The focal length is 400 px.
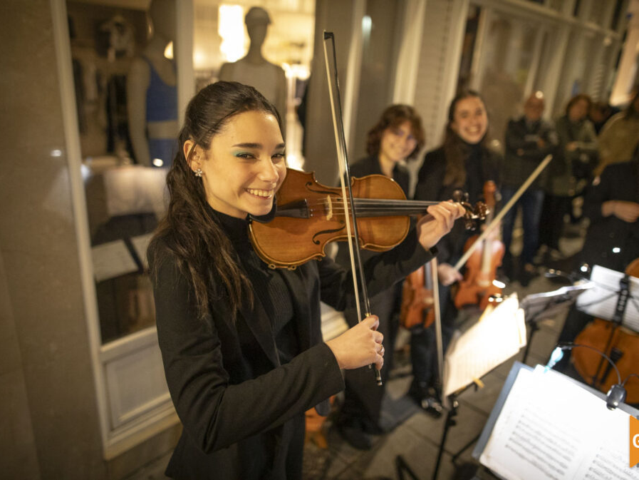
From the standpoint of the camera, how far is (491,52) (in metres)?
4.62

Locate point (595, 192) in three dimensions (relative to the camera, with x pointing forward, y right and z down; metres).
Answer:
(2.52, 1.80, -0.31)

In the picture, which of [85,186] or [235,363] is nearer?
[235,363]

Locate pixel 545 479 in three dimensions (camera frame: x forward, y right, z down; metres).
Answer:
(1.13, 0.65, 0.69)

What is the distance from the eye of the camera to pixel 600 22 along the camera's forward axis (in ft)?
19.5

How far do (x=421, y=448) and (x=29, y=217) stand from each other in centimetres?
234

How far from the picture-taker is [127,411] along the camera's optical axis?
2.15 meters

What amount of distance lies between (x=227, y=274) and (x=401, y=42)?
2.83 meters

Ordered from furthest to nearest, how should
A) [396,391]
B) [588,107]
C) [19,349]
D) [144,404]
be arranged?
[588,107], [396,391], [144,404], [19,349]

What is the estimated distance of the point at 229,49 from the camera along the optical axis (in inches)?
79.6

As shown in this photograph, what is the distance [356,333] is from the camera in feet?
3.08

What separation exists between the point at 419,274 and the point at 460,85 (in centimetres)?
275

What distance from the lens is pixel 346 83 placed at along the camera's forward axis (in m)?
2.79

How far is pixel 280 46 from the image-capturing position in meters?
2.40

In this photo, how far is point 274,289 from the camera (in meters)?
1.14

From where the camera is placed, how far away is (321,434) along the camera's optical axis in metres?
2.36

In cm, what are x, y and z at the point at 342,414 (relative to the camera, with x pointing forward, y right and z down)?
(248, 14, 109)

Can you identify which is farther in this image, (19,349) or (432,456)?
(432,456)

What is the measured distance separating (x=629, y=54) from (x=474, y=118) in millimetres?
5990

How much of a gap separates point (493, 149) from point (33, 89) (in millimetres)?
2365

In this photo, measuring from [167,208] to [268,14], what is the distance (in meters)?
1.69

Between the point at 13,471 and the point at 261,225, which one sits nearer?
the point at 261,225

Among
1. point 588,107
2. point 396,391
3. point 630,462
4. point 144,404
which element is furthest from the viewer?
point 588,107
